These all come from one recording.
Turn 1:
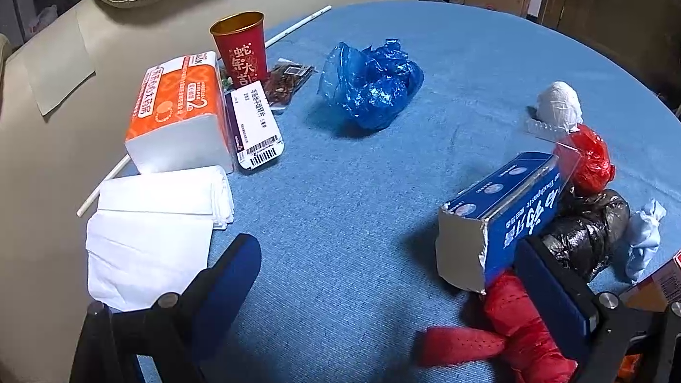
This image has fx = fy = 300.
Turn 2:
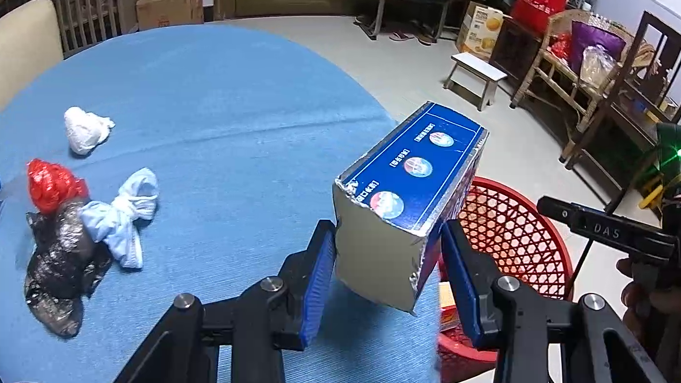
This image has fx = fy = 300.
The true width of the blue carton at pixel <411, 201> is 4.1cm.
